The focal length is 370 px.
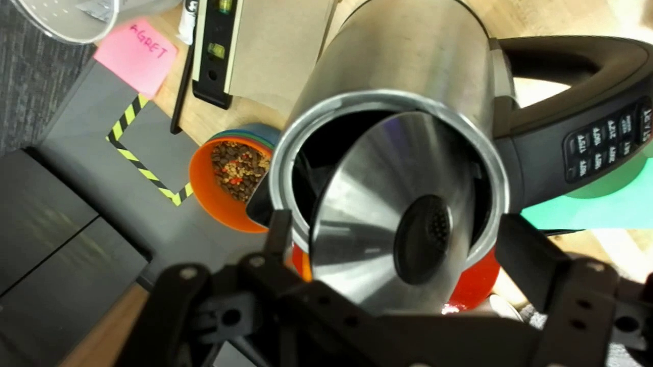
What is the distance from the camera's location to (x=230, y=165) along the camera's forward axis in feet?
1.415

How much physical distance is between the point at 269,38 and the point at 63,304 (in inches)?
91.31

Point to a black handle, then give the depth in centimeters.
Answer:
[541,153], 16.4 centimeters

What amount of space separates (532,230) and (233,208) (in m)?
0.369

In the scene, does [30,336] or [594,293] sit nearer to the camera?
[594,293]

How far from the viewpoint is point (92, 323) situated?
213.6cm

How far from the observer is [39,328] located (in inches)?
75.76

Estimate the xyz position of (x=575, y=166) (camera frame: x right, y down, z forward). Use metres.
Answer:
(0.111, -0.007, 0.167)

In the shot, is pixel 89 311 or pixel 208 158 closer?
pixel 208 158

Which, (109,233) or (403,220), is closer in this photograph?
(403,220)

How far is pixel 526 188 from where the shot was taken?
0.555 ft

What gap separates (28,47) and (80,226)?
100.2 cm

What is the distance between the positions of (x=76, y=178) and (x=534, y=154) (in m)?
2.511

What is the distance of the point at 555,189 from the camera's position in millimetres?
171

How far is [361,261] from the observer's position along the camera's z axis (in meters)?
0.140

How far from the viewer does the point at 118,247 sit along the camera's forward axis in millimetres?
2294

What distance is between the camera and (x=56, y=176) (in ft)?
7.160

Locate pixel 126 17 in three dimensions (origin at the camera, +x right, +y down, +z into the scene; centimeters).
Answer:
(-16.0, -13.2, 29.8)
